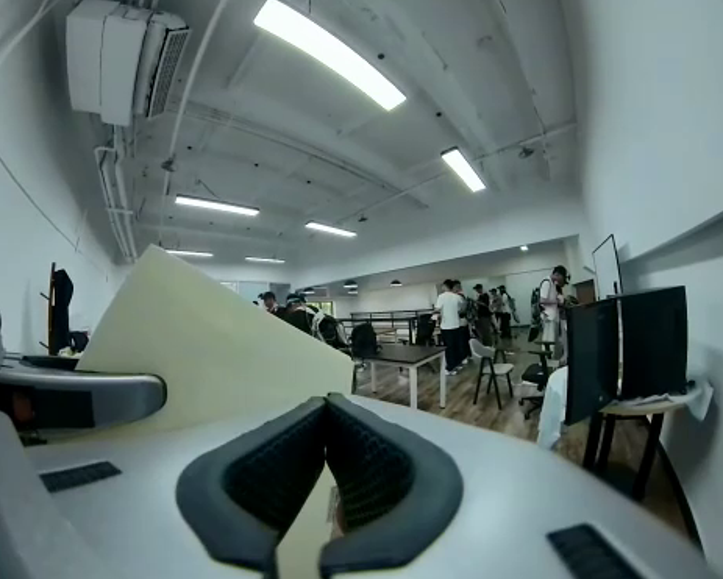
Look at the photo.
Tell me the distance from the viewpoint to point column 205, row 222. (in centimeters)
473.7 centimeters
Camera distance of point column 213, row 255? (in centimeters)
493.9 centimeters
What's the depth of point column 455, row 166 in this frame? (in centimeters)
250.9 centimeters
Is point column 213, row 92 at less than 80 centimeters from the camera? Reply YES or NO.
NO
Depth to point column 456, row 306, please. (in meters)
4.287 meters
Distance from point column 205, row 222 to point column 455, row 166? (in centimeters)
529.4 centimeters
